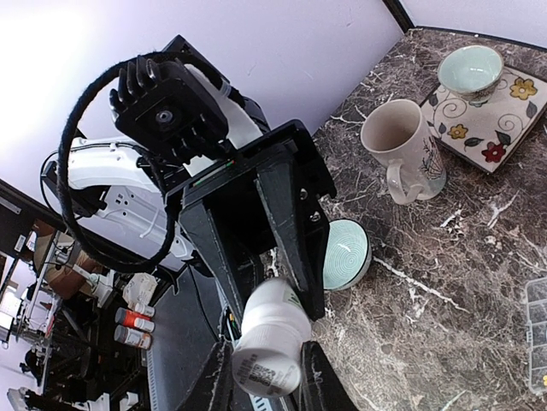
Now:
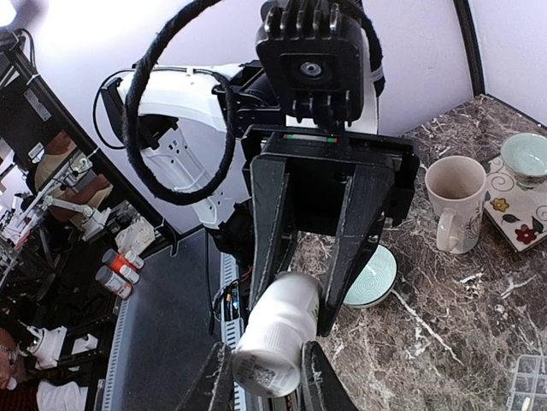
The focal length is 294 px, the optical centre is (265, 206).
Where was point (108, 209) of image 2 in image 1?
[111, 270]
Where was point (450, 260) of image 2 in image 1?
[425, 208]
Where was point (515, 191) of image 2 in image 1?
[470, 111]
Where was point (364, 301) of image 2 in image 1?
[349, 279]
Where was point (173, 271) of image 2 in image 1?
[180, 308]
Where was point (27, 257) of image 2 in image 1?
[61, 340]
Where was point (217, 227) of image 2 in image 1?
[191, 257]
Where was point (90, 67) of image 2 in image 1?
[35, 153]
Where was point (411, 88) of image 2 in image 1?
[337, 51]
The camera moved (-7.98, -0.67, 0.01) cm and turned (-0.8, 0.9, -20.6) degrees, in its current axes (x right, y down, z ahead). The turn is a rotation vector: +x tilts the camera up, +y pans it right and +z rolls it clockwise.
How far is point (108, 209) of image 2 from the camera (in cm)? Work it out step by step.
Same point in image 1: (111, 270)
Lens distortion: too large to triangulate
Depth ≈ 130.2 cm
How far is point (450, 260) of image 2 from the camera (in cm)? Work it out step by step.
Same point in image 1: (425, 208)
Lens distortion: too large to triangulate
Depth ≈ 40.5 cm
